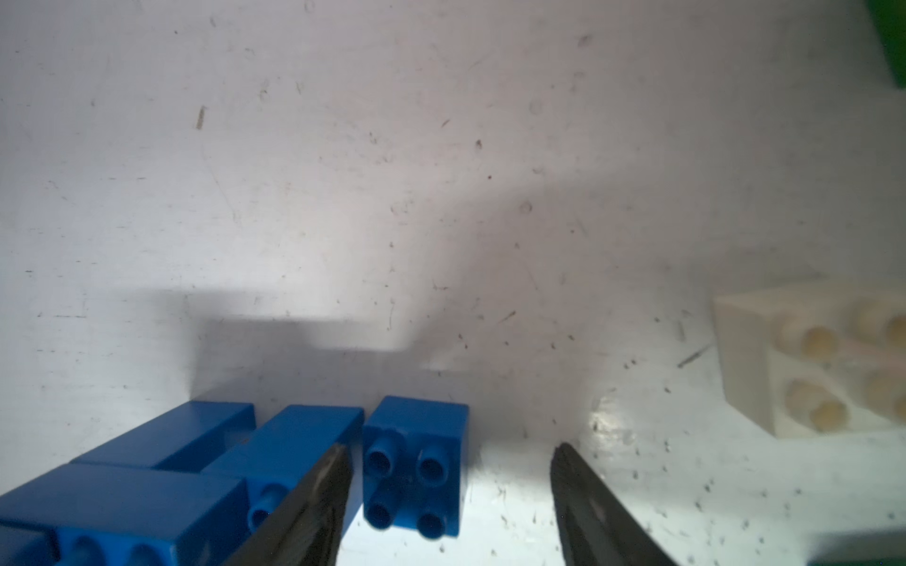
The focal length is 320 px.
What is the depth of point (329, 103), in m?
0.110
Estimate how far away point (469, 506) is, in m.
0.117
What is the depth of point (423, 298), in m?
0.111
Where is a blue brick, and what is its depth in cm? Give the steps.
Pixel: (413, 433)
Endpoints: (364, 466), (466, 469)
Size in pixels = √((466 - 364)² + (469 - 466)²) = 102 px
Physical size ≈ 3.1 cm
Depth = focal length · physical size / size in pixels = 320 · 3.1 / 102 = 9.7 cm
